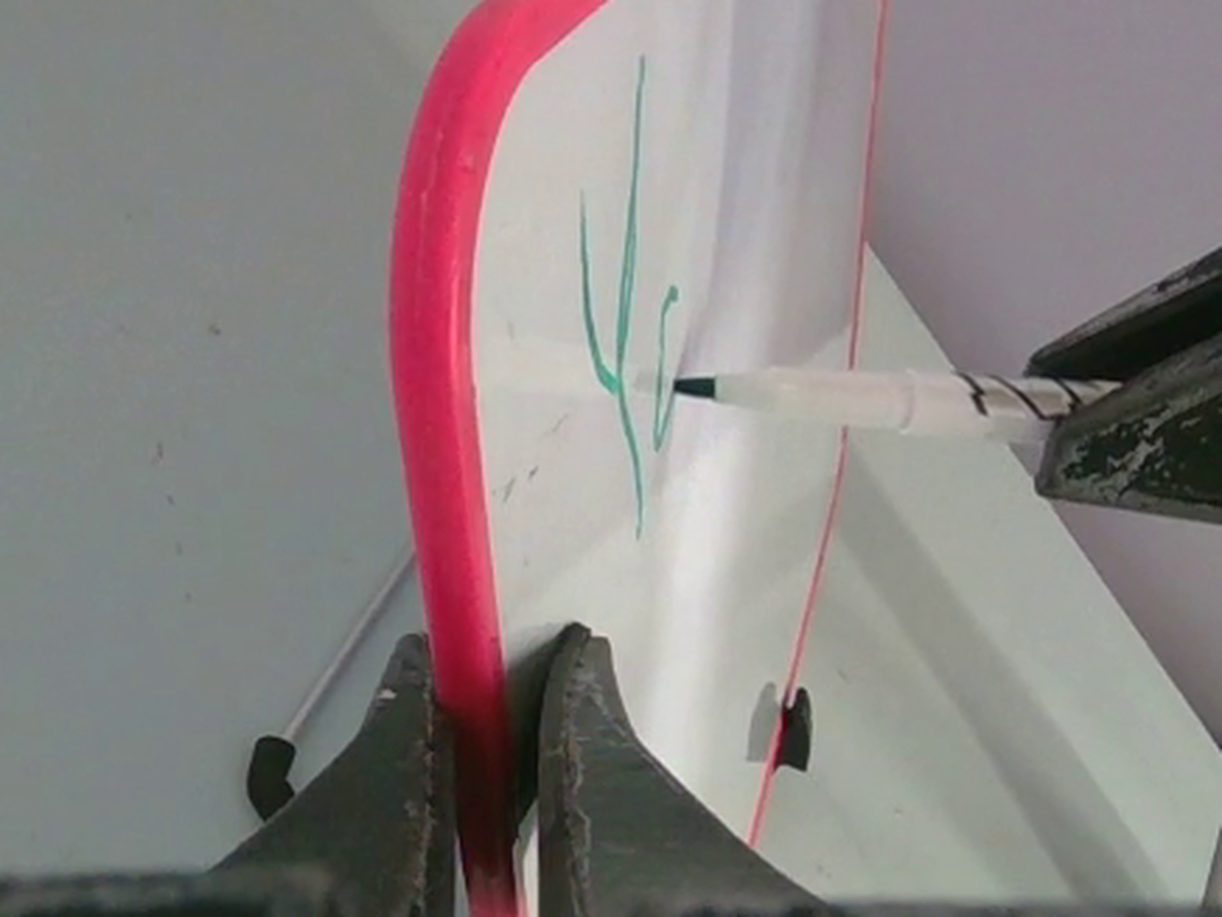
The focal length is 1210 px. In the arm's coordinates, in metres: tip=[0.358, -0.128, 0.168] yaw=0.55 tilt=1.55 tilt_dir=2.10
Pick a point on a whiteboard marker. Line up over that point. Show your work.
Whiteboard marker: pixel (945, 405)
Spot straight below the gripper: (508, 666)
Gap right in the picture ≈ 0.055 m
Gap up in the picture ≈ 0.048 m
Picture right, in the arm's axes = (cos(yaw), sin(yaw)) = (cos(0.55), sin(0.55)) = (0.853, 0.523)
Picture up, in the arm's axes = (-sin(yaw), cos(yaw)) = (-0.523, 0.853)
Move = gap right × picture right + gap up × picture up = 0.055 × (0.853, 0.523) + 0.048 × (-0.523, 0.853) = (0.022, 0.070) m
New position = tip + move = (0.358, -0.128) + (0.022, 0.070) = (0.380, -0.058) m
Distance to move = √(0.022² + 0.070²) = 0.073 m
Lined up before the move (within 0.02 m)? 0.073 ≥ 0.02, so no
